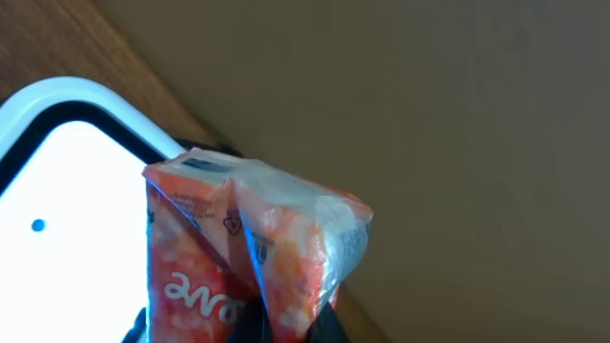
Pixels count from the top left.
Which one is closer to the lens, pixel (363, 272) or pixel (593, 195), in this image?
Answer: pixel (593, 195)
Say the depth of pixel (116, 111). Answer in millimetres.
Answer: 143
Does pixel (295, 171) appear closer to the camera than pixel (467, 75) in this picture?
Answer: Nope
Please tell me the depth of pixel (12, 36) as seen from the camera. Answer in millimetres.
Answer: 203
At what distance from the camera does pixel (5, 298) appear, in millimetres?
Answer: 125
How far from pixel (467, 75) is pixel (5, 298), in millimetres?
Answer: 221
